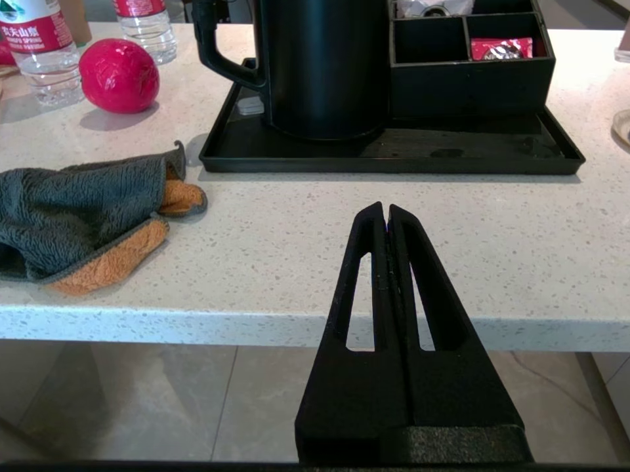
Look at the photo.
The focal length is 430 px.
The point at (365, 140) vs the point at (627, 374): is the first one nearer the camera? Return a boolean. true
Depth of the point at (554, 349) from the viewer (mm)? 291 millimetres
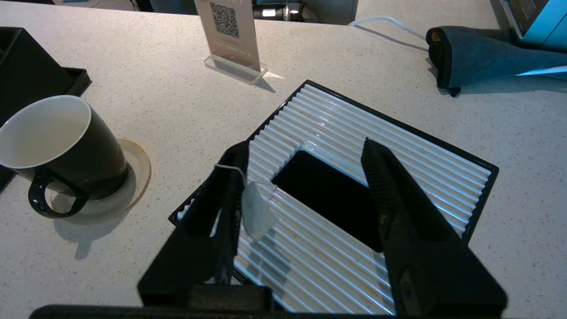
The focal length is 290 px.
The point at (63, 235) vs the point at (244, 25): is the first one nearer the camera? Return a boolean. true
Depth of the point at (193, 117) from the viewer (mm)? 397 millimetres
